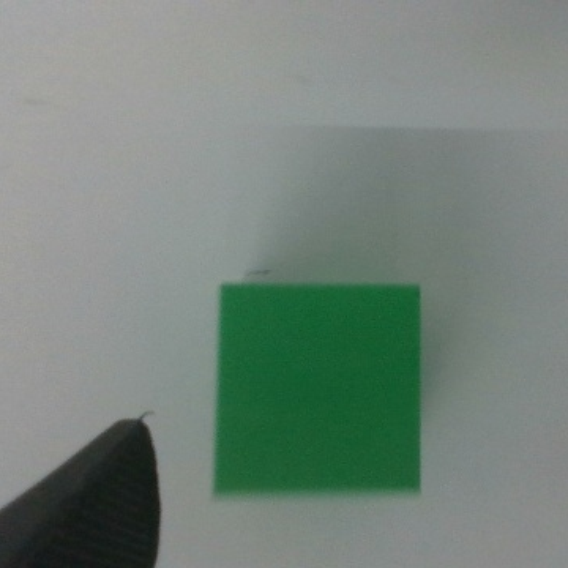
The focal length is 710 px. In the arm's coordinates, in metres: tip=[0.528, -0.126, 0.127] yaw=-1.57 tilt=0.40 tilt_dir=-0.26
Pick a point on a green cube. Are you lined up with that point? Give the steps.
Green cube: at (317, 388)
Spot straight below the gripper: (344, 419)
Gap right in the picture ≈ -0.006 m
Gap up in the picture ≈ 0.008 m
Picture right, in the arm's axes = (cos(yaw), sin(yaw)) = (cos(-1.57), sin(-1.57)) = (0.001, -1.000)
Picture up, in the arm's axes = (-sin(yaw), cos(yaw)) = (1.000, 0.001)
Move = gap right × picture right + gap up × picture up = -0.006 × (0.001, -1.000) + 0.008 × (1.000, 0.001) = (0.008, 0.006) m
Target = tip + move = (0.528, -0.126) + (0.008, 0.006) = (0.536, -0.120) m
Length of the move = √(0.008² + 0.006²) = 0.010 m
Lined up (within 0.02 m)? 0.010 < 0.02, so yes
